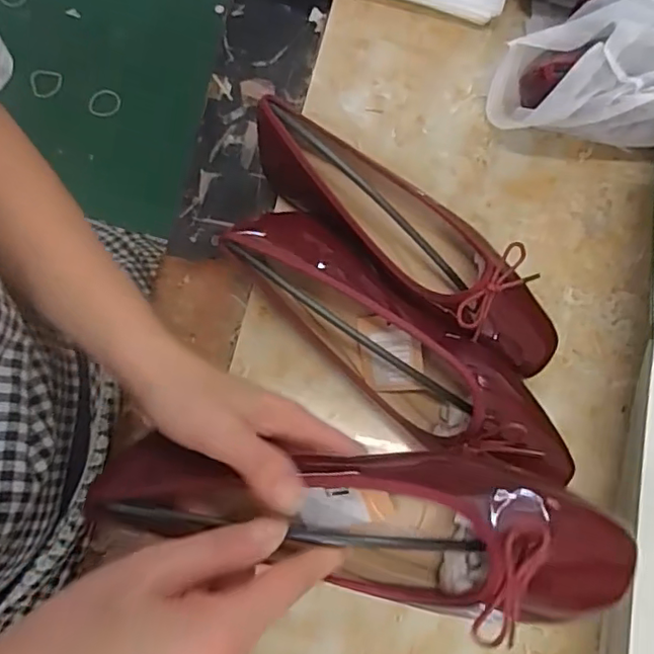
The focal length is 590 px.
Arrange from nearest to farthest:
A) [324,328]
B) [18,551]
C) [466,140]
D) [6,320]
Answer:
[6,320], [18,551], [324,328], [466,140]

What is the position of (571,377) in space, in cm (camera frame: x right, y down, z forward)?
(17.5, 3.6, 42.5)

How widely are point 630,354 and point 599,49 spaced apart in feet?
0.683

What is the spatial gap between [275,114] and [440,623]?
35.8 cm

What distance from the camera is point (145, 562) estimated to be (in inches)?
9.27

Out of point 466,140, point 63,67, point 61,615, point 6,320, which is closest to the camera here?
point 61,615

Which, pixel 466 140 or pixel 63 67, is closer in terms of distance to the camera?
pixel 466 140

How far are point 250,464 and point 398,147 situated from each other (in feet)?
0.995

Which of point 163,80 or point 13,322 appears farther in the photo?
point 163,80

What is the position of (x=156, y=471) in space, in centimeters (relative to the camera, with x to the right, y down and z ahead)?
(-8.4, 7.1, 29.0)

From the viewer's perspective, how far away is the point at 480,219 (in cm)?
45.6

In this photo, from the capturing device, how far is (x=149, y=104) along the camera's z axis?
1451 millimetres

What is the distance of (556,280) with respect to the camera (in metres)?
0.445

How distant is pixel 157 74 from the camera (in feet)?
4.856

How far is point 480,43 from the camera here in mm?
495

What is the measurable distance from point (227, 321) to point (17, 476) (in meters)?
0.194

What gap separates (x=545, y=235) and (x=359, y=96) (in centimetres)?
18.6

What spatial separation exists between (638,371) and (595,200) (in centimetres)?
13.3

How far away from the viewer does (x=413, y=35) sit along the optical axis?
49.0 centimetres

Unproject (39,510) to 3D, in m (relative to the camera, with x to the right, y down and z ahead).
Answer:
(-0.177, 0.113, 0.363)

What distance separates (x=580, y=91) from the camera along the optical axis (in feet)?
1.298

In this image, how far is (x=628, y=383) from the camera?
0.423m

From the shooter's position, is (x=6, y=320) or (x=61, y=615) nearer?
(x=61, y=615)
